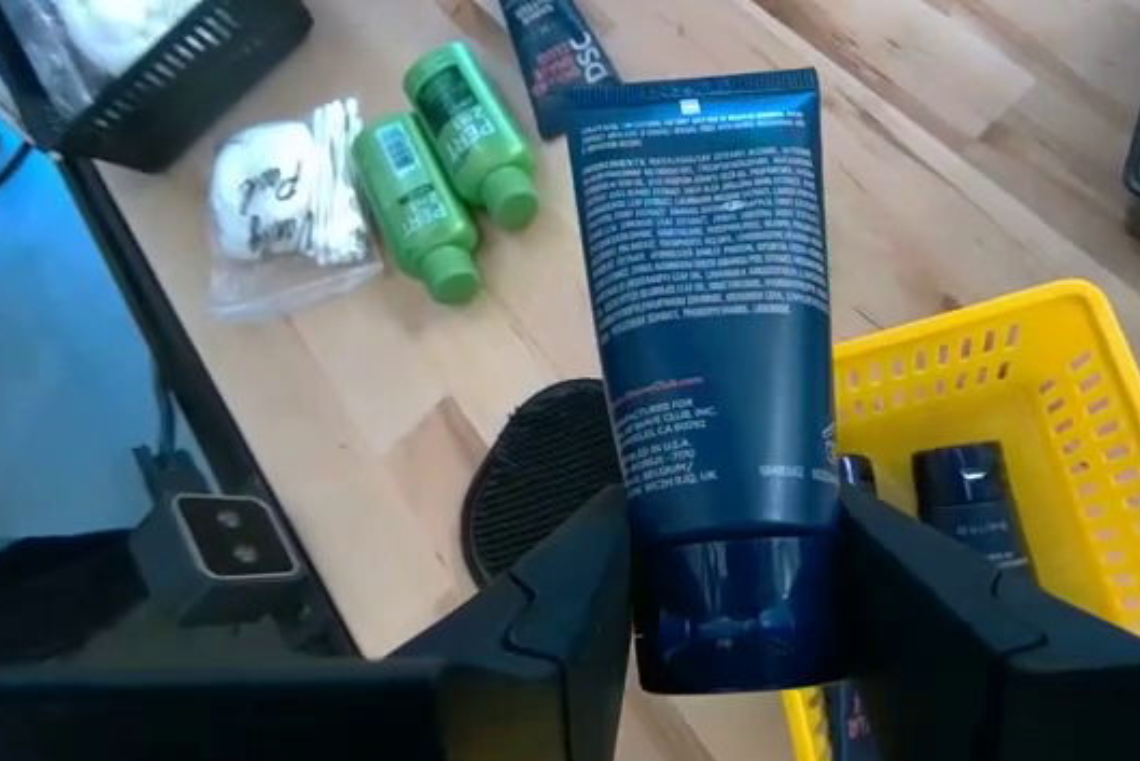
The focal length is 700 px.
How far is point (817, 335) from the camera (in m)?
0.095
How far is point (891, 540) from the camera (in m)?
0.083
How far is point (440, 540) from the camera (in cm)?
29.0
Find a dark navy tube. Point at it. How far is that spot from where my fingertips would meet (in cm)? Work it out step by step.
Where the fingertips would meet: at (741, 507), depth ≈ 10.9 cm
Dark navy tube: at (703, 322), depth ≈ 9.4 cm
Forward = object depth − fingertip depth = 9.4 − 10.9 = -1.5 cm
Right of the fingertips ≈ -0.7 cm
Down from the fingertips ≈ -2.7 cm
Total distance = √(forward² + right² + down²) = √((-1.5)² + (-0.7)² + (-2.7)²) = 3.2 cm
